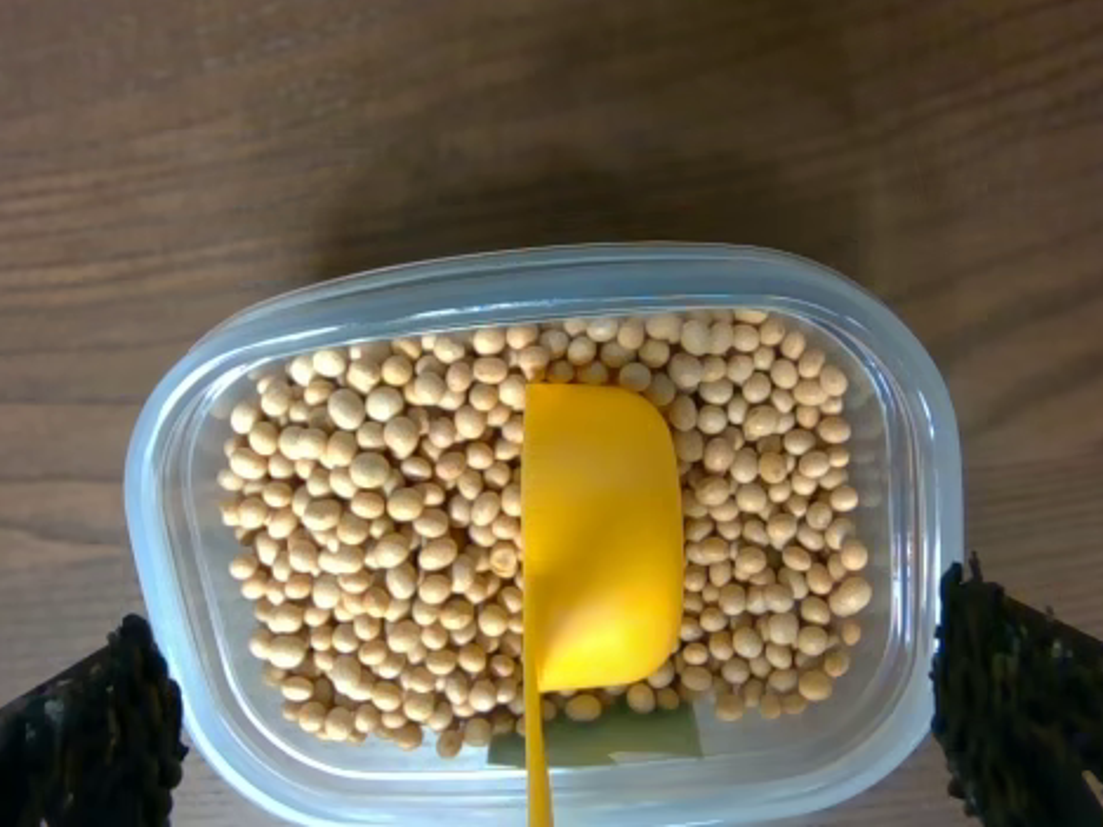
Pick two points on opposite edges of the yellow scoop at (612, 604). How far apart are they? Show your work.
True size ≈ 3.1 cm
Opposite edges: (524, 604), (679, 604)
Apparent size = 679 − 524 = 155 px
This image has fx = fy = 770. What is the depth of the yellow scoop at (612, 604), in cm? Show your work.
Distance = focal length × true size / apparent size = 770 × 3.1 / 155 = 15.4 cm
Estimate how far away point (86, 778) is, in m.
0.082
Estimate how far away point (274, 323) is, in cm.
14.5
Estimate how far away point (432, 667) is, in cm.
16.9
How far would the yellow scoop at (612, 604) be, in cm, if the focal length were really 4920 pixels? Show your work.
Distance = focal length × true size / apparent size = 4920 × 3.1 / 155 = 98.4 cm
